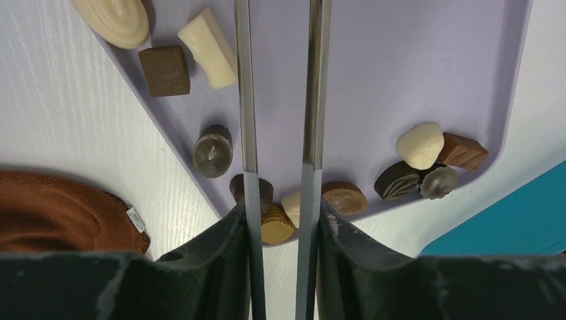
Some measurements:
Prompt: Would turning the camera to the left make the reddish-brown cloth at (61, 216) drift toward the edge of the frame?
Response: no

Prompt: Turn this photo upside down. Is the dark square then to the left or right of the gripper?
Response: right

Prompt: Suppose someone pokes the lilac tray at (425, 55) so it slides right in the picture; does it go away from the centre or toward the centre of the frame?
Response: away from the centre

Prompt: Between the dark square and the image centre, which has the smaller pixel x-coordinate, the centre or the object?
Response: the object

